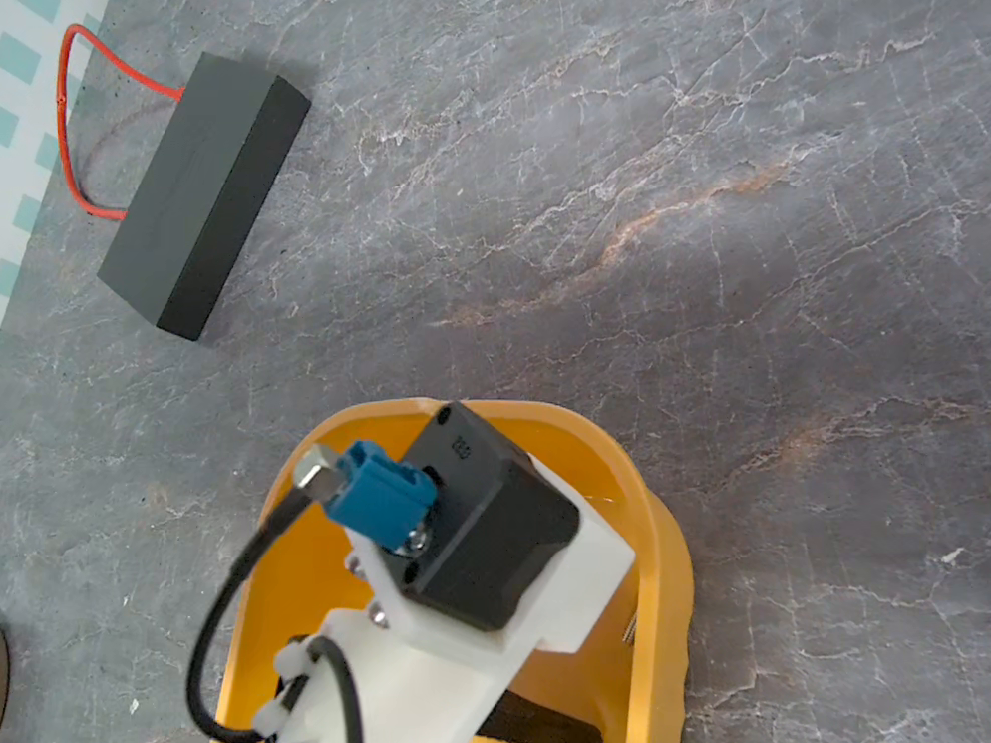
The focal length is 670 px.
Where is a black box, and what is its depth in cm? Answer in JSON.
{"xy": [237, 118], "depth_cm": 41.2}
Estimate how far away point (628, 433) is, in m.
0.266
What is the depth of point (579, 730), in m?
0.232
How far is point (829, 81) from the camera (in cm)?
25.9
